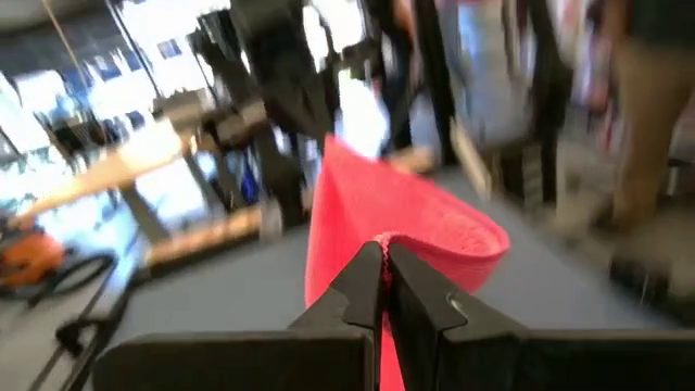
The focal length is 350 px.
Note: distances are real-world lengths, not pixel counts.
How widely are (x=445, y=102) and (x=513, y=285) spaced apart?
15.50 inches

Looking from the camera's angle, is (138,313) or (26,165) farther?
(26,165)

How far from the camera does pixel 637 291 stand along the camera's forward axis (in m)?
0.423

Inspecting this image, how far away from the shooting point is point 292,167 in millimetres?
690

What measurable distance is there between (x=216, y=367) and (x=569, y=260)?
0.575 m

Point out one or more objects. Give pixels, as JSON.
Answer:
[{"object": "pink fabric", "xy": [358, 206]}]

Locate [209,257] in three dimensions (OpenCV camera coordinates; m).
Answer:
(-0.343, 0.145, 0.851)

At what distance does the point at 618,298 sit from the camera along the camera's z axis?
423mm

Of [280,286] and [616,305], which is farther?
[280,286]

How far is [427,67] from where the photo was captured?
2.272ft

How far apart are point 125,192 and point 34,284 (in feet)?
7.947

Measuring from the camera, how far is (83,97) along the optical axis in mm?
3250

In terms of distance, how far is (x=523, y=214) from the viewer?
2.093 feet

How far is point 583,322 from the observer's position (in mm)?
406

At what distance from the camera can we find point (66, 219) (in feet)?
10.914

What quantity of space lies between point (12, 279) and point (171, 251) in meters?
2.885

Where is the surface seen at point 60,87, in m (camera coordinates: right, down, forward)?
(-2.684, -1.026, 3.214)

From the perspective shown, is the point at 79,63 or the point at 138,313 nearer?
the point at 138,313
